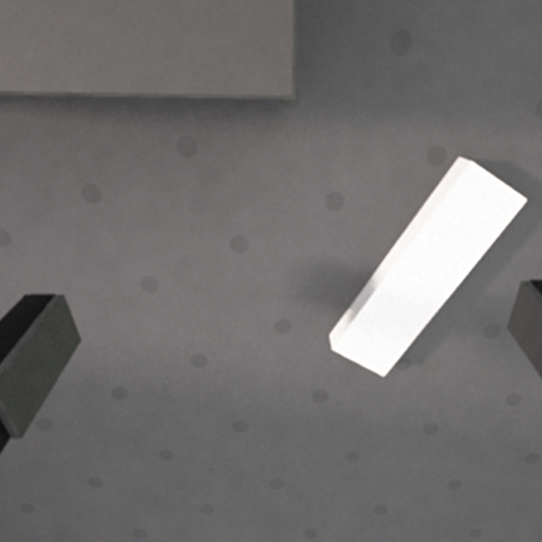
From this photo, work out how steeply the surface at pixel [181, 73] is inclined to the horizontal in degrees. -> 0
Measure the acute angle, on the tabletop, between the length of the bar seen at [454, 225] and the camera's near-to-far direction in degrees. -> 26
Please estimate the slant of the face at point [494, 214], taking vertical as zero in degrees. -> 90
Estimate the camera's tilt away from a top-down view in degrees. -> 22
